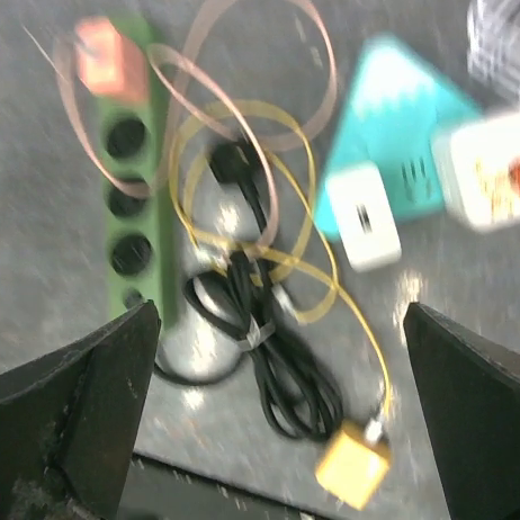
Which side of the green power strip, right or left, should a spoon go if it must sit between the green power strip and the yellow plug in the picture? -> Right.
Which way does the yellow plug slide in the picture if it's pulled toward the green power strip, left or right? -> Left.
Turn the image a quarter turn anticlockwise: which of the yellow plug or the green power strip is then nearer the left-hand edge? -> The green power strip.
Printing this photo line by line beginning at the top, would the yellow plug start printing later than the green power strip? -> Yes.
